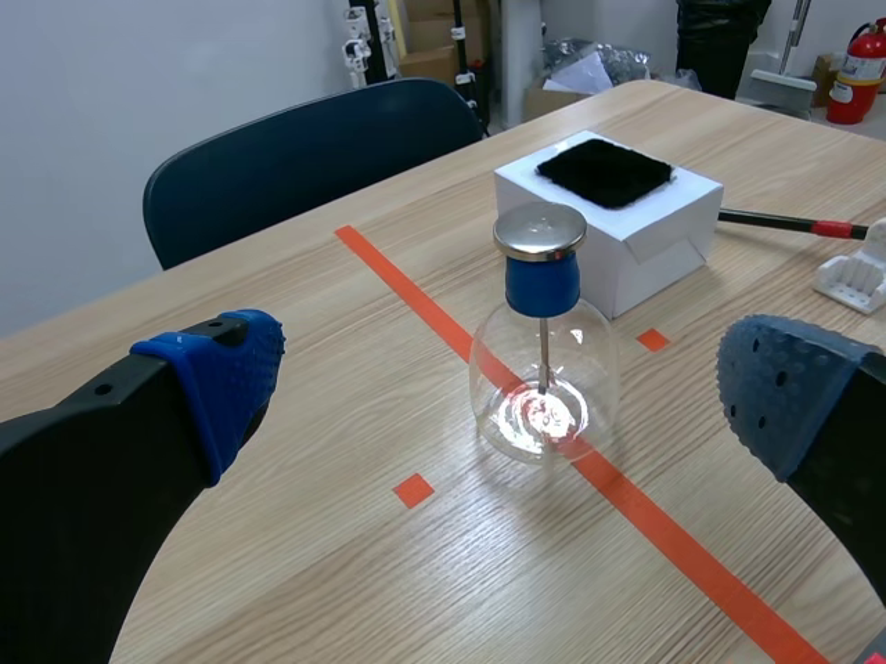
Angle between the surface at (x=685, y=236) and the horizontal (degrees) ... 90
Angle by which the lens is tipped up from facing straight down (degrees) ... 48
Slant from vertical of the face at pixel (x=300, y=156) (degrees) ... 28
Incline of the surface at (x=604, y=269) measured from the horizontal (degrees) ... 90
